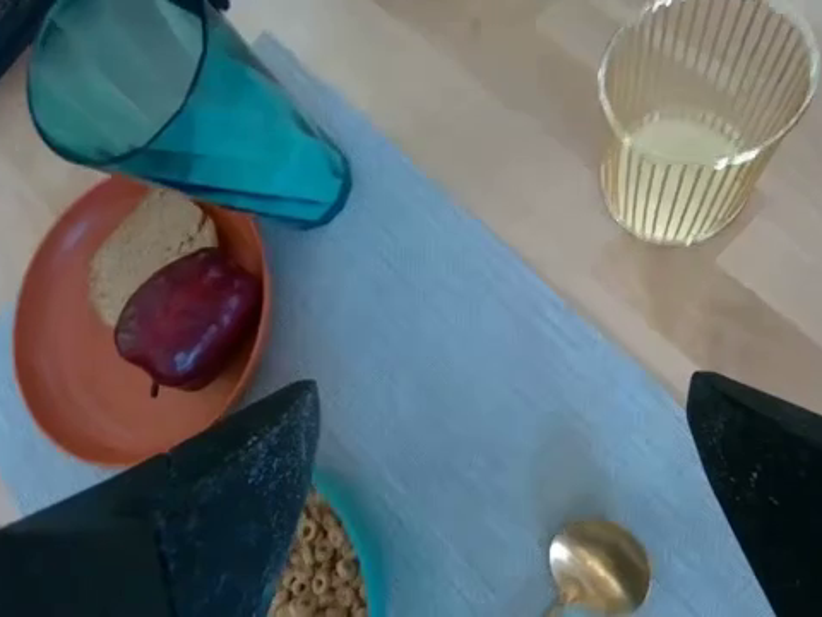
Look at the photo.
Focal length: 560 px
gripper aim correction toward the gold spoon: right 2.4 inches, down 6.0 inches
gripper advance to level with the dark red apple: 7.3 inches
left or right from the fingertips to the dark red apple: left
